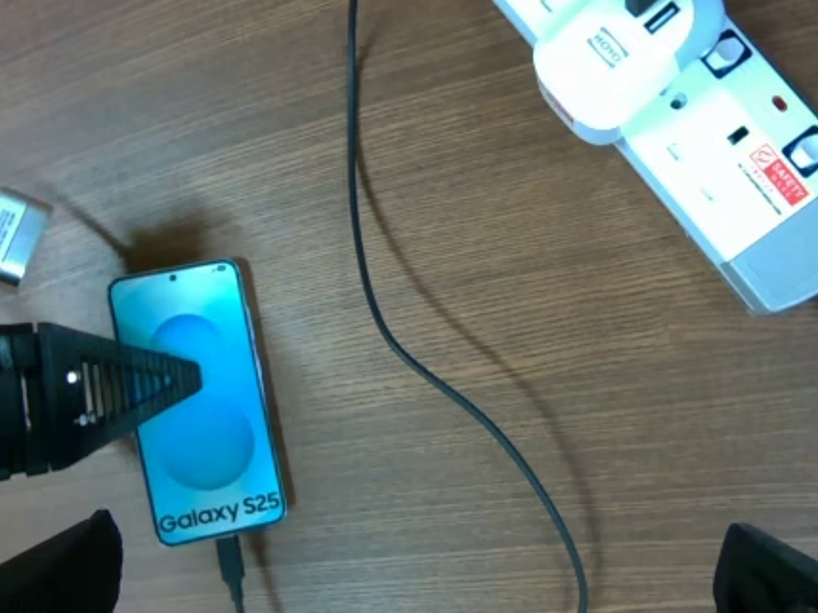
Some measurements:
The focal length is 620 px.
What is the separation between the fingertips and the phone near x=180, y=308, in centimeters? roughly 28.0 centimetres
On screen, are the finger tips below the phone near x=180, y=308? yes
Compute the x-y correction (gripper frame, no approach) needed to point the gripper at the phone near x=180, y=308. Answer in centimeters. 13.2 centimetres left, 6.2 centimetres down
